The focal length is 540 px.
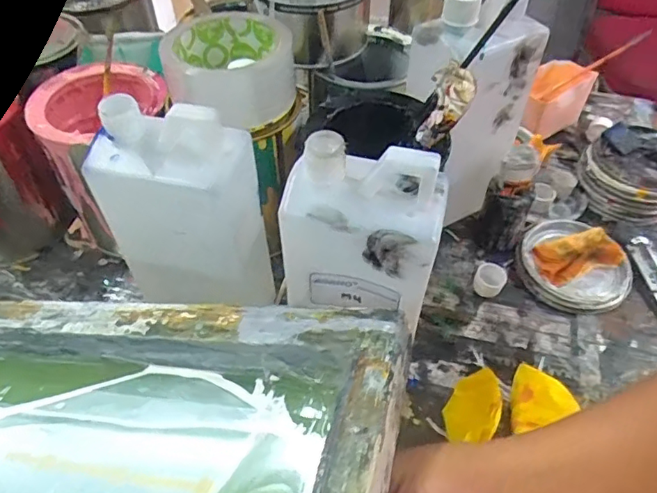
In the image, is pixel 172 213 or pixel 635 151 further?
pixel 635 151

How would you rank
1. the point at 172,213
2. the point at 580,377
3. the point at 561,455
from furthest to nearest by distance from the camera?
the point at 580,377 > the point at 172,213 > the point at 561,455

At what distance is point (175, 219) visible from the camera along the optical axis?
0.34 m

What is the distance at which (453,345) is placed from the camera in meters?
0.47

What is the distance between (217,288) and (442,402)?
20.2 centimetres

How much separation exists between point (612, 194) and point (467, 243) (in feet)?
0.55

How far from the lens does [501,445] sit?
294mm

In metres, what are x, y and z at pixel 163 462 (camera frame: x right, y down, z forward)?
(-0.095, 0.124, 0.308)

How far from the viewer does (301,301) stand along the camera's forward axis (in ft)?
1.22

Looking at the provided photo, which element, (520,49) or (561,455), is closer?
(561,455)

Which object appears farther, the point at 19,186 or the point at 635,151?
the point at 635,151

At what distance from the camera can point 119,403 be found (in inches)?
13.65

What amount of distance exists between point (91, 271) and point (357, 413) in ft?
1.19

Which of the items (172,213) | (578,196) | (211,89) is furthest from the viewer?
(578,196)

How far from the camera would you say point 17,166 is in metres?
0.48

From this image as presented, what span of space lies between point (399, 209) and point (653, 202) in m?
0.38

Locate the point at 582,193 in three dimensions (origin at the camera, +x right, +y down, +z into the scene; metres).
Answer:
(0.273, -0.057, 0.575)

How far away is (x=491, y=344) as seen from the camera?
470 millimetres

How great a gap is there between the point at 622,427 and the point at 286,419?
0.610 feet

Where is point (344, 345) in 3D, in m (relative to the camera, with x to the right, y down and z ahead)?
(0.009, 0.054, 0.292)

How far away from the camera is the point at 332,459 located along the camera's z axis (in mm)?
247

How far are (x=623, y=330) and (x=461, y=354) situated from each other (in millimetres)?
151

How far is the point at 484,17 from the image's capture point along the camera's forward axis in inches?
16.13
